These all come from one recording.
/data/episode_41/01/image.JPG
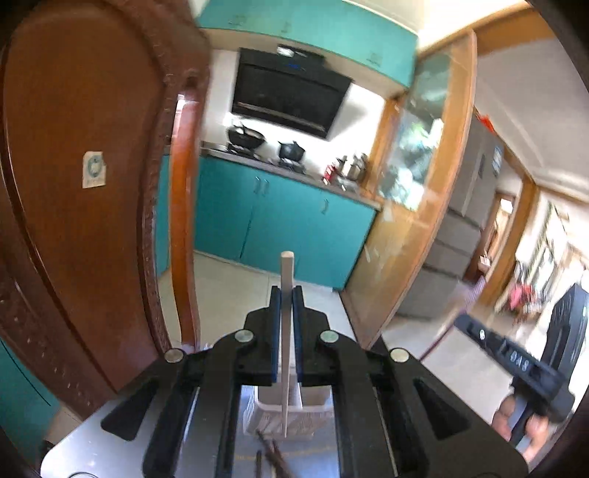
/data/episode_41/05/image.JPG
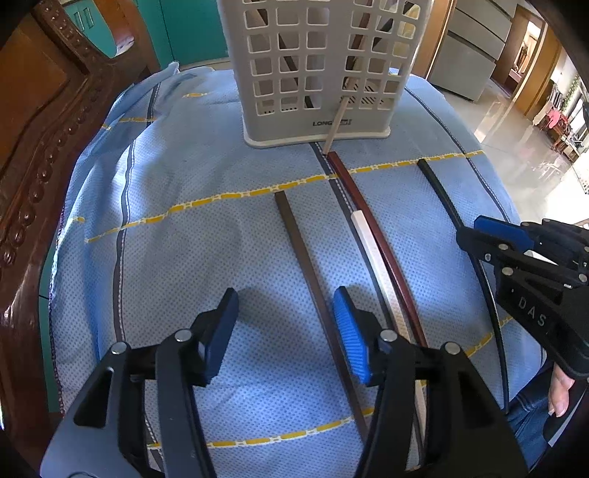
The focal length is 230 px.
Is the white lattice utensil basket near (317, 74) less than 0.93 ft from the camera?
Yes
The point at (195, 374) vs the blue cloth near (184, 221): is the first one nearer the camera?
Yes
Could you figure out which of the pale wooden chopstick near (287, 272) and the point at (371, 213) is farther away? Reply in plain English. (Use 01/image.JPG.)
The point at (371, 213) is deeper.
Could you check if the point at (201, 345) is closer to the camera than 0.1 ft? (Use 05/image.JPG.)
No
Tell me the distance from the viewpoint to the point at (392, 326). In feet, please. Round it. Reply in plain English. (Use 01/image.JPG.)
The point at (392, 326) sits about 5 ft away.
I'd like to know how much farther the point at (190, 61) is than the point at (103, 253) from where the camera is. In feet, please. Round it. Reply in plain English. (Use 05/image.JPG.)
3 ft more distance.
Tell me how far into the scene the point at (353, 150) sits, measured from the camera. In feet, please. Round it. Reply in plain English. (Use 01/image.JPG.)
The depth is 6 ft.
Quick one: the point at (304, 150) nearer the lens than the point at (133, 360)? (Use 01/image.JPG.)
No
